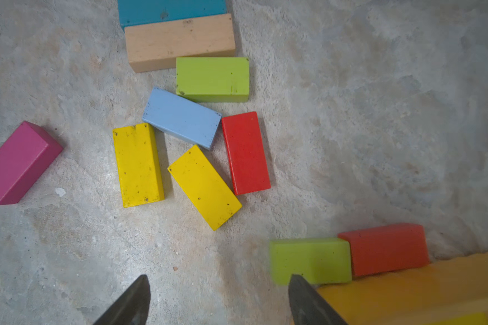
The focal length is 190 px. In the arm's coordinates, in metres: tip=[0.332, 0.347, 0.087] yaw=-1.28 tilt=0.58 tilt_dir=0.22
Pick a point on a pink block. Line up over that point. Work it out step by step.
Pink block: at (12, 170)
Where the gripper would land: (216, 248)
Offset right in the image ≈ -0.165 m
Offset up in the image ≈ 0.059 m
Image right, in the arm's axes = (cos(yaw), sin(yaw)) = (cos(-1.28), sin(-1.28)) = (0.287, -0.958)
Image up, in the arm's axes = (-sin(yaw), cos(yaw)) = (0.958, 0.287)
Move = offset right × image right + offset up × image up = -0.165 × (0.287, -0.958) + 0.059 × (0.958, 0.287) = (0.009, 0.175) m
Target = tip + move = (0.332, 0.347) + (0.009, 0.175) = (0.341, 0.522) m
Length of the move = √(0.009² + 0.175²) = 0.175 m
Lined up already (within 0.02 m)? 0.175 ≥ 0.02, so no
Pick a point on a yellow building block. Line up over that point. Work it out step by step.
Yellow building block: at (390, 302)
Where the gripper would land: (216, 248)
Offset right in the image ≈ 0.104 m
Offset up in the image ≈ -0.016 m
Image right, in the arm's axes = (cos(yaw), sin(yaw)) = (cos(-1.28), sin(-1.28)) = (0.287, -0.958)
Image up, in the arm's axes = (-sin(yaw), cos(yaw)) = (0.958, 0.287)
Move = offset right × image right + offset up × image up = 0.104 × (0.287, -0.958) + (-0.016) × (0.958, 0.287) = (0.015, -0.104) m
Target = tip + move = (0.332, 0.347) + (0.015, -0.104) = (0.347, 0.243) m
Length of the move = √(0.015² + (-0.104)²) = 0.105 m
Lined up already (within 0.02 m)? 0.105 ≥ 0.02, so no
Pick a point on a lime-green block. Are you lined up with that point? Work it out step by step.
Lime-green block: at (212, 79)
Where the gripper would land: (216, 248)
Offset right in the image ≈ -0.005 m
Offset up in the image ≈ 0.132 m
Image right, in the arm's axes = (cos(yaw), sin(yaw)) = (cos(-1.28), sin(-1.28)) = (0.287, -0.958)
Image up, in the arm's axes = (-sin(yaw), cos(yaw)) = (0.958, 0.287)
Move = offset right × image right + offset up × image up = -0.005 × (0.287, -0.958) + 0.132 × (0.958, 0.287) = (0.125, 0.043) m
Target = tip + move = (0.332, 0.347) + (0.125, 0.043) = (0.457, 0.390) m
Length of the move = √(0.125² + 0.043²) = 0.132 m
Lined up (within 0.02 m)? 0.132 ≥ 0.02, so no
